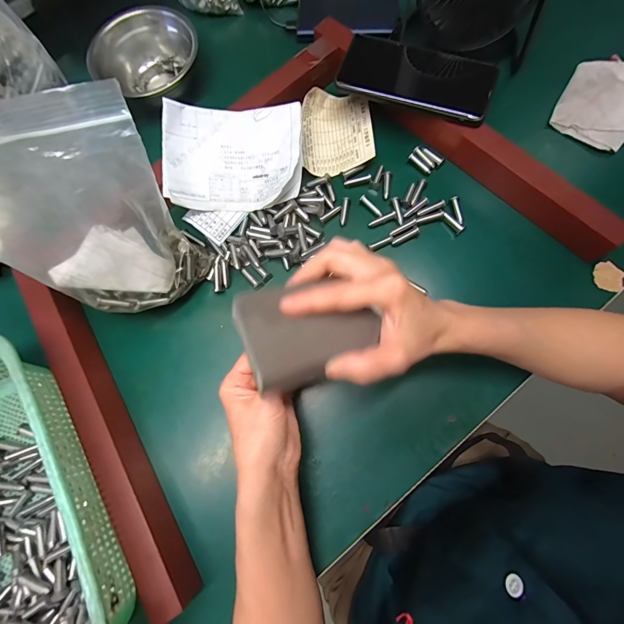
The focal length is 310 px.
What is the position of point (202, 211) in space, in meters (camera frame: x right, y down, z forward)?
(-0.120, -0.110, 0.342)

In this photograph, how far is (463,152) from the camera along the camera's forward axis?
1.109 feet

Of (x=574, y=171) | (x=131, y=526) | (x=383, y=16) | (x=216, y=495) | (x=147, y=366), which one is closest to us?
(x=131, y=526)

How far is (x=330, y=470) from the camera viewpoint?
11.45 inches

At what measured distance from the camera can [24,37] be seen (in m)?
0.255

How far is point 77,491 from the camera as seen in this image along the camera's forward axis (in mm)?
255

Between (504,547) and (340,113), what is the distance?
437 mm

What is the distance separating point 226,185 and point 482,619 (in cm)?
39.5

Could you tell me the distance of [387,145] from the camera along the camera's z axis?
1.175ft

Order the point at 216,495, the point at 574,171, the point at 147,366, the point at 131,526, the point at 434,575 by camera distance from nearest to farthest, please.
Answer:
the point at 434,575 → the point at 131,526 → the point at 216,495 → the point at 147,366 → the point at 574,171

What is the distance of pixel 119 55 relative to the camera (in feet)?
1.218

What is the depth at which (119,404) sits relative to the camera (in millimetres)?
312

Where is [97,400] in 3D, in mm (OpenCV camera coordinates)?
(-197, 81, 287)

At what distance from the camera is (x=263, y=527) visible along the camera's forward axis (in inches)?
8.81

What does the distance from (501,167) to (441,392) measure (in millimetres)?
231

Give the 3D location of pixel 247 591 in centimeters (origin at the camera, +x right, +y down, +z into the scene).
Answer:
(-4.7, 20.4, 22.8)

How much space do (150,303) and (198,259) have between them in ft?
0.209

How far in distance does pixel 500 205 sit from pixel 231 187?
0.297 metres

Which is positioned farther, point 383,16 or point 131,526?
point 383,16

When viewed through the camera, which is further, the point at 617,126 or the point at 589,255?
the point at 617,126

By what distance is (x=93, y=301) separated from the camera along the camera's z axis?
292 millimetres

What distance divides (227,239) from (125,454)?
0.752 ft
